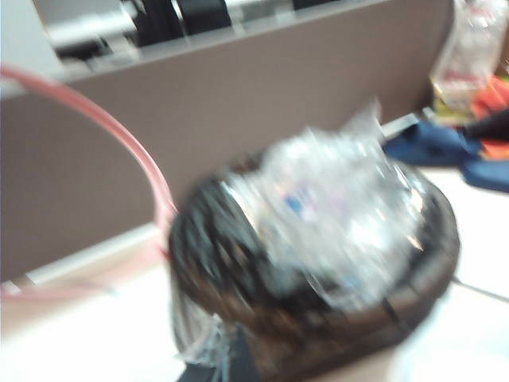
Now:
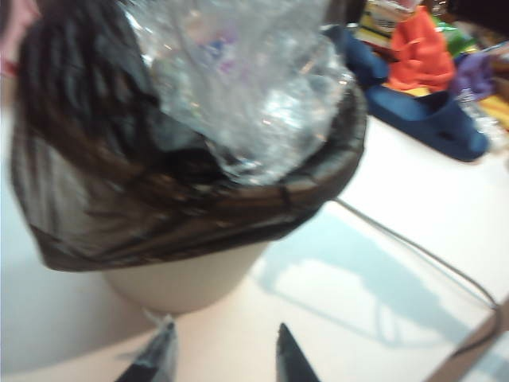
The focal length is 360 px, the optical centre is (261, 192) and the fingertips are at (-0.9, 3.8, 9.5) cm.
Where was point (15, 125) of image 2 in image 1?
[173, 295]
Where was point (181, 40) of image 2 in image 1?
[274, 205]
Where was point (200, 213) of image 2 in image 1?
[319, 345]
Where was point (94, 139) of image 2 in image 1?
[226, 297]
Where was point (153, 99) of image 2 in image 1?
[263, 257]
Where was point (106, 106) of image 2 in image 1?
[230, 269]
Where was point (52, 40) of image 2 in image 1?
[188, 229]
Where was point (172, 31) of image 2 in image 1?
[265, 200]
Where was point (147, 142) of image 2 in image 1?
[264, 292]
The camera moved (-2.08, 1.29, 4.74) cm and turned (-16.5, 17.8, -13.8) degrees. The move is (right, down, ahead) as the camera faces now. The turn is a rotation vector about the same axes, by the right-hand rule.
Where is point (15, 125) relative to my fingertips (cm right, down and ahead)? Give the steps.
Match in image 1: (173, 295)
Lens distortion: small
Without the rotation = (173, 295) rotated by (16.5, -17.8, 13.8) degrees = (33, 155)
Shift in y = 155 - 125 = 30 px
Pixels from centre = 155 - 192 = -37 px
Depth = (focal length * move down - pixels from centre * move ahead) / shift = (360 * 1.29 - (-37) * 4.74) / 30 = (464.4 - (-175.38)) / 30 = 639.78 / 30 = 21.3 cm
Right of the camera ≈ -14.4 cm
Down from the camera ≈ -3.9 cm
From the fingertips = (right, down, depth) - fingertips = (-14.4, -3.9, 21.3) - (-0.9, 3.8, 9.5) = (-13.5, -7.7, 11.8) cm
If I closed now, would that point be between the fingertips? no
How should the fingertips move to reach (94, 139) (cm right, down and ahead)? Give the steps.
Match in image 1: (226, 297)
Lens distortion: small
Without the rotation = (226, 297) rotated by (16.5, -17.8, 13.8) degrees = (96, 169)
Shift in y = 169 - 139 = 30 px
Pixels from centre = 169 - 192 = -23 px
Depth = (focal length * move down - pixels from centre * move ahead) / shift = (360 * 1.29 - (-23) * 4.74) / 30 = (464.4 - (-109.02)) / 30 = 573.42 / 30 = 19.1 cm
Right of the camera = (x - centre x) * depth / focal length = (94 - 261) * 19.1 / 360 = -8.9 cm
Down from the camera = (y - centre y) * depth / focal length = (139 - 192) * 19.1 / 360 = -2.8 cm
From the fingertips = (right, down, depth) - fingertips = (-8.9, -2.8, 19.1) - (-0.9, 3.8, 9.5) = (-8.0, -6.6, 9.6) cm
If I closed now, would that point be between the fingertips? no
